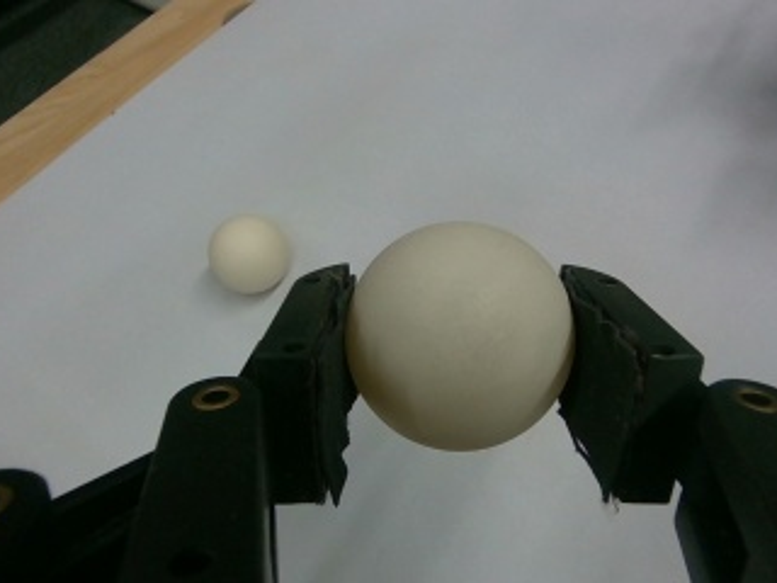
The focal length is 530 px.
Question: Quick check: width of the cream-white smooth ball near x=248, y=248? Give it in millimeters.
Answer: 38 millimetres

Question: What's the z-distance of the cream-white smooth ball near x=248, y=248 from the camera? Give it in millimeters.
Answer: 254 millimetres

